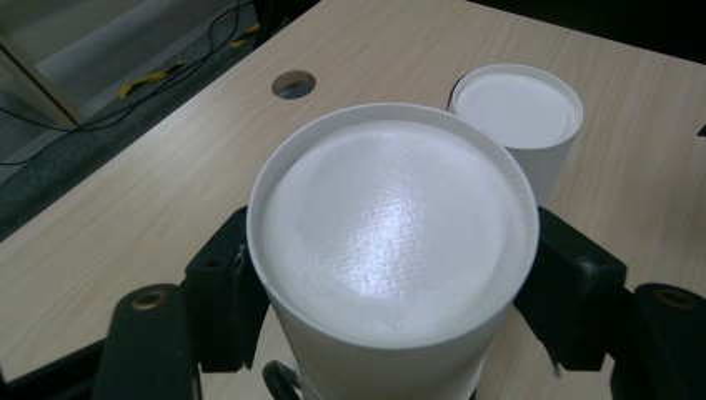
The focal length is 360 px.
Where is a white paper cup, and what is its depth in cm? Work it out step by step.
Location: (513, 100)
Edge pixels: (481, 69), (566, 157)
Apparent size = √((566 − 481)² + (157 − 69)²) = 122 px
Physical size ≈ 5.3 cm
Distance from the camera = focal length × physical size / apparent size = 360 × 5.3 / 122 = 15.6 cm
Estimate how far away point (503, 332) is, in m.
0.241
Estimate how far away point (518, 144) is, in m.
0.140
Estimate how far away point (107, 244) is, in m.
0.299
